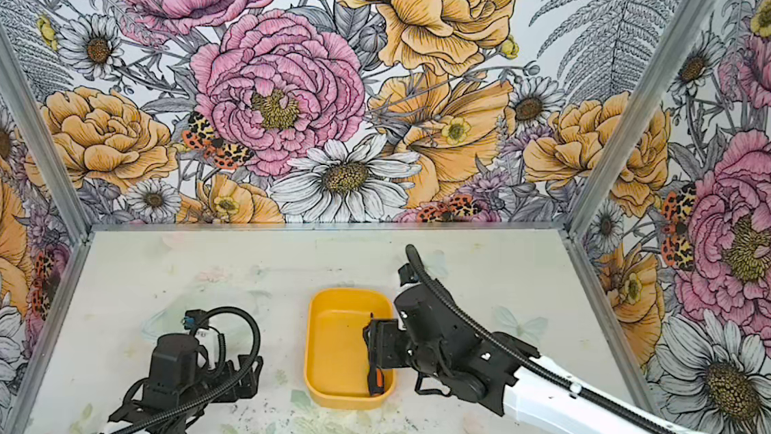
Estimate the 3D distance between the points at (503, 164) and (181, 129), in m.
0.702
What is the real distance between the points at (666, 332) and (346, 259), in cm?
64.1
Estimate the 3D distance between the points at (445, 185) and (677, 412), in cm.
63.3
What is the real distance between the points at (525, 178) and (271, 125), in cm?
58.5
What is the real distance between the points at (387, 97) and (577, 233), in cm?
61.6
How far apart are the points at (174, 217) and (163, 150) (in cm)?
20.0
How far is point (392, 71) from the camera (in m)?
0.983
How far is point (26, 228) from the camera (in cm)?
104.8
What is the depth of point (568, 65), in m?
0.980
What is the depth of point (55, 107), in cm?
103.4
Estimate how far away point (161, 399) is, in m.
0.688
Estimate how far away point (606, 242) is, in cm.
116.8
